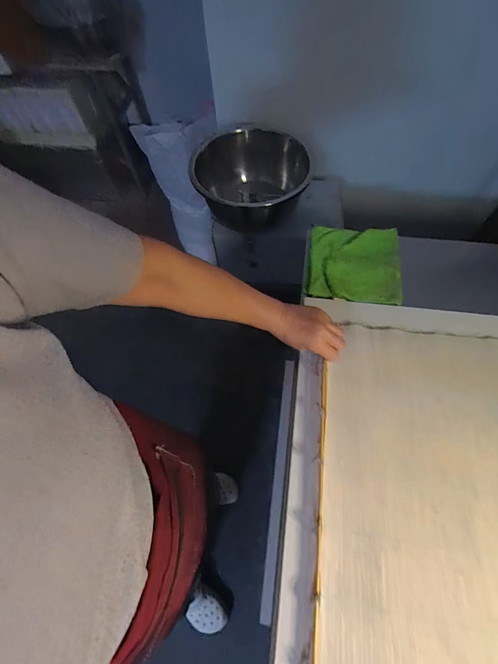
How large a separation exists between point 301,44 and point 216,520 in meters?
1.473

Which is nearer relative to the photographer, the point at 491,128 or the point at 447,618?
the point at 447,618

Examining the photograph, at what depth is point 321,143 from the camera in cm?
123.0

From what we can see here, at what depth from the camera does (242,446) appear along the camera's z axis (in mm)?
1283

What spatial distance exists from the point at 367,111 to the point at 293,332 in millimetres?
1017

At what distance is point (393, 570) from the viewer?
433 mm

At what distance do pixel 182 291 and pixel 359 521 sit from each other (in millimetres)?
418

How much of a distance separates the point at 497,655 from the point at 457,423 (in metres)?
0.286

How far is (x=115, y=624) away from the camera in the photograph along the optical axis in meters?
0.251

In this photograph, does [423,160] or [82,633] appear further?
[423,160]

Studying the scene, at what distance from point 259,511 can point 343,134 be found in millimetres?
1482

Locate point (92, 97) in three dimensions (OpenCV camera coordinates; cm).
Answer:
(-73.7, -110.1, 147.0)

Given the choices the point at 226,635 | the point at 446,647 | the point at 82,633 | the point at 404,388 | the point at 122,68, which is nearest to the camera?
the point at 82,633

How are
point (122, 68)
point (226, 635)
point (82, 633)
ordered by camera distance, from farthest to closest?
point (122, 68) > point (226, 635) > point (82, 633)

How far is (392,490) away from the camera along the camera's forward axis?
0.479 meters

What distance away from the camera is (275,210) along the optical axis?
95.2cm

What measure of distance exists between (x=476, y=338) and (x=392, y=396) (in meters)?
0.212

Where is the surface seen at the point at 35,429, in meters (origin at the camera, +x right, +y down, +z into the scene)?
(-0.122, 0.056, 0.179)

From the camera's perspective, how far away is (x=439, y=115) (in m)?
1.091

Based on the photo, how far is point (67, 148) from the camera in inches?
69.20

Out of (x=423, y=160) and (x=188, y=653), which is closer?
(x=188, y=653)

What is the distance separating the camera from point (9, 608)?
0.154 m

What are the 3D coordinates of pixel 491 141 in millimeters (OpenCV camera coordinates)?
(887, -699, 1147)
